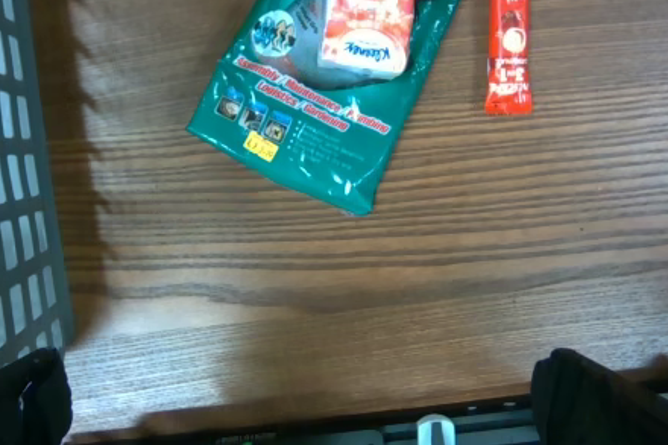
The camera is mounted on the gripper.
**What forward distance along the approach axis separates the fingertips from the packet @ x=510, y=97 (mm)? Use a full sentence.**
Looking down the gripper's axis, the fingertips are behind the packet @ x=510, y=97 by 270 millimeters.

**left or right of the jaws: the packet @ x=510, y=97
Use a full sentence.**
In this image, the packet @ x=510, y=97 sits on the gripper's right.

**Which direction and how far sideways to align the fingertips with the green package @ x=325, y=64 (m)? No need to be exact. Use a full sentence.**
The arm's lateral step to align the jaws with the green package @ x=325, y=64 is 0.01 meters to the right.

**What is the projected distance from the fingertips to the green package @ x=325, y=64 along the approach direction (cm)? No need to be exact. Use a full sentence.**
Looking down the gripper's axis, the fingertips are behind the green package @ x=325, y=64 by 26 centimeters.

